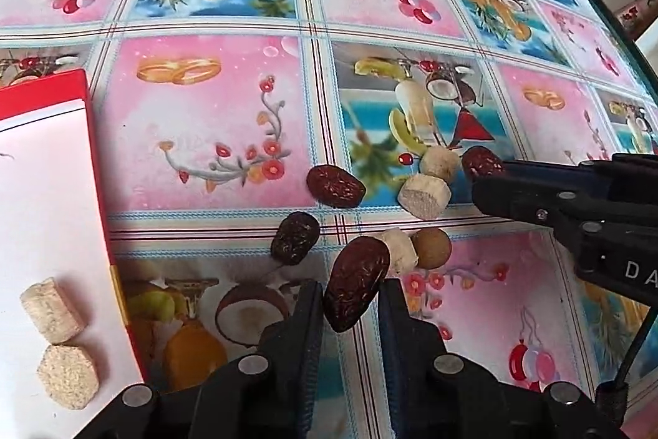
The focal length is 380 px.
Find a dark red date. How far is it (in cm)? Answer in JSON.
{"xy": [354, 285], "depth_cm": 11.7}
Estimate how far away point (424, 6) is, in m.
0.31
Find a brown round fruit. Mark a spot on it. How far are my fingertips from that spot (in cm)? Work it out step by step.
Where the fingertips would meet: pixel (348, 291), depth ≈ 13.1 cm
Brown round fruit: pixel (432, 247), depth ≈ 18.2 cm
Forward = object depth − fingertip depth = 18.2 − 13.1 = 5.1 cm
Right of the fingertips ≈ 4.1 cm
Down from the fingertips ≈ -0.7 cm
Distance = √(forward² + right² + down²) = √(5.1² + 4.1² + (-0.7)²) = 6.6 cm
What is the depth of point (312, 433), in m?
0.14
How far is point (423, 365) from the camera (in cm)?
7.9
